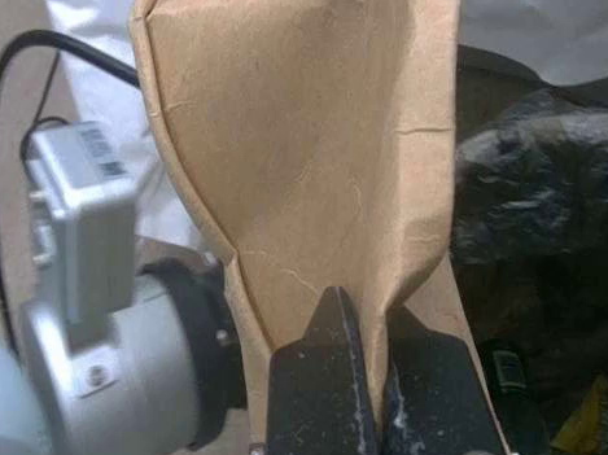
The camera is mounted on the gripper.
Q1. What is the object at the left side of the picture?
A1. It is a silver and black mechanical or electronic device with a dark cable near it.

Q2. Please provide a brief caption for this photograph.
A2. Gripper holding brown paper packaging

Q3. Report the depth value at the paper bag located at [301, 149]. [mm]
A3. 146

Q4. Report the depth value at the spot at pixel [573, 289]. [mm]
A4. 387

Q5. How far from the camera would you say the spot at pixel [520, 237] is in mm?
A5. 363

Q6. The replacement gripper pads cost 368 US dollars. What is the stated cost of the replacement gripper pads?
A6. 368 US dollars

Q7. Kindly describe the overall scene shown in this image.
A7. The black jaws of a gripper hold a creased brown paper item in the centre of the view. A silver and black device with a cable is on the left, while shiny, crinkled plastic and a dark, shadowed area are on the right. Whitish material is visible in the background near the top.

